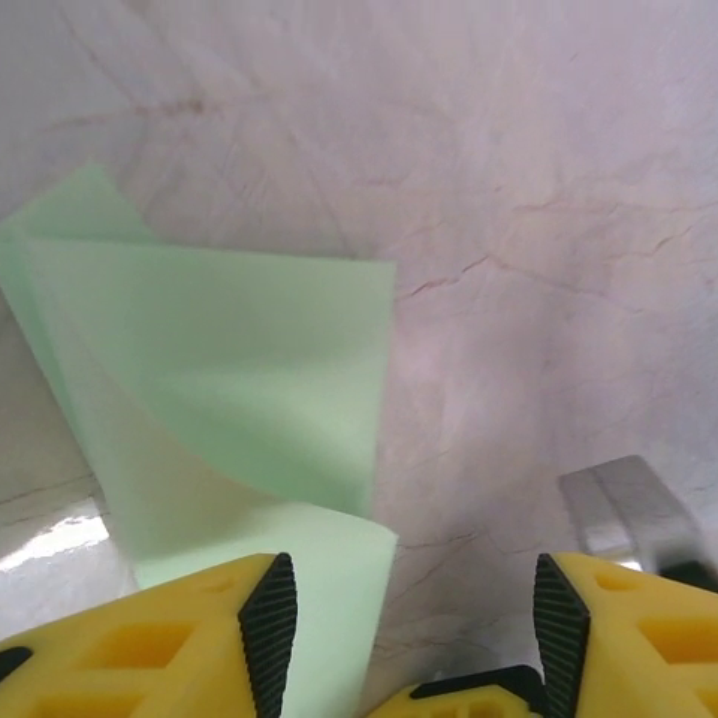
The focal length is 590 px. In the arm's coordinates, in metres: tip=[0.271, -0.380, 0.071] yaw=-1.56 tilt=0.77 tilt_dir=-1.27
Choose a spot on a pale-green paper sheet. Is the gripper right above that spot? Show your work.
Pale-green paper sheet: at (216, 377)
Spot straight below the gripper: (258, 481)
Error right in the image ≈ -0.009 m
Error up in the image ≈ 0.025 m
Image right, in the arm's axes = (cos(yaw), sin(yaw)) = (cos(-1.56), sin(-1.56)) = (0.011, -1.000)
Image up, in the arm's axes = (-sin(yaw), cos(yaw)) = (1.000, 0.011)
Move = error right · image right + error up · image up = -0.009 · (0.011, -1.000) + 0.025 · (1.000, 0.011) = (0.025, 0.009) m
New position = tip + move = (0.271, -0.380) + (0.025, 0.009) = (0.296, -0.371) m
Length of the move = √(0.025² + 0.009²) = 0.027 m
Lined up (within 0.02 m)? 0.027 ≥ 0.02, so no
